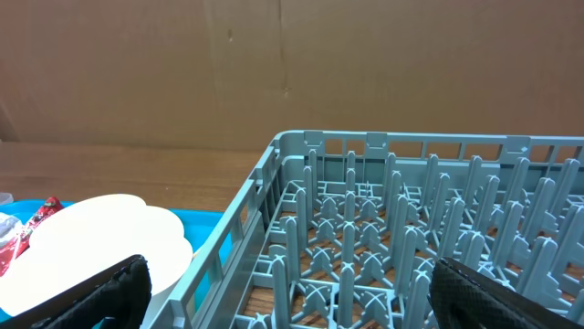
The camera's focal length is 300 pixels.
Q: Does the red wrapper near (51, 206) lie closer than 30 inches to the tips of the claw? Return a boolean.
A: True
